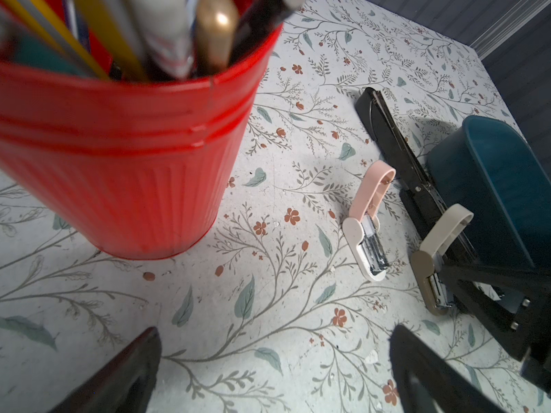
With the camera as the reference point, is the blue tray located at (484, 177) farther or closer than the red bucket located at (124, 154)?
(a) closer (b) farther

(b)

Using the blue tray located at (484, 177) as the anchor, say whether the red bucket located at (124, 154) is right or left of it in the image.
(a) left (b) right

(a)

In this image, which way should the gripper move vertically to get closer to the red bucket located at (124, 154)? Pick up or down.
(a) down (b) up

(b)

